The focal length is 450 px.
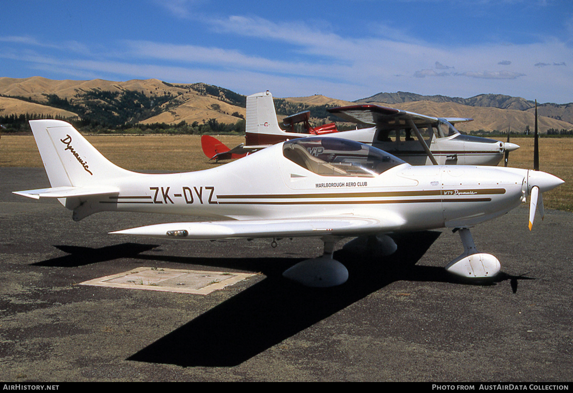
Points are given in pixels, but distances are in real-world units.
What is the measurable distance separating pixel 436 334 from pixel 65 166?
6745 millimetres

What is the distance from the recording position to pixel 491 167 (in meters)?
6.30

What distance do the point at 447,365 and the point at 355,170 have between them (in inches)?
121

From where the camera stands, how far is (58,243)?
349 inches

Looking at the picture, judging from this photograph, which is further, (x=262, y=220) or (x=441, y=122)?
(x=441, y=122)

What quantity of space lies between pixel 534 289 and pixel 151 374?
197 inches

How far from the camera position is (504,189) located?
5.88 metres

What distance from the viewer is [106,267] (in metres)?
7.35

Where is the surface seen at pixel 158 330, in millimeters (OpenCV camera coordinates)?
(-1356, 1425, 4758)

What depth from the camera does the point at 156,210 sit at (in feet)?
24.4

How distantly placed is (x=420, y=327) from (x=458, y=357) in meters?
0.74

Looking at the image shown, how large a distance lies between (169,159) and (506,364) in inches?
1184

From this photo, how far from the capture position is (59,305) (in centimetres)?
552

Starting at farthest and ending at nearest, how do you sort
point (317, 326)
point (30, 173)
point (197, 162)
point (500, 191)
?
point (197, 162) > point (30, 173) > point (500, 191) > point (317, 326)

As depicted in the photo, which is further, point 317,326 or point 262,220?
point 262,220

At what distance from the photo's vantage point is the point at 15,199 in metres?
14.6

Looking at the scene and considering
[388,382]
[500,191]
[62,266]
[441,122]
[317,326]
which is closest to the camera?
[388,382]

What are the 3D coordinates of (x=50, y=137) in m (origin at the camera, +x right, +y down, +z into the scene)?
(-4.23, -1.05, 8.03)

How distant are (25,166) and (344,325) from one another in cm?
2765

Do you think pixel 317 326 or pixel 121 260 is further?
pixel 121 260

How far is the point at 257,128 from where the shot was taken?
1939 cm

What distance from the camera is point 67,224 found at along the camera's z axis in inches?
426

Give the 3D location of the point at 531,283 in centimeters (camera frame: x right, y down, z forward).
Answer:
(342, 122, 624)
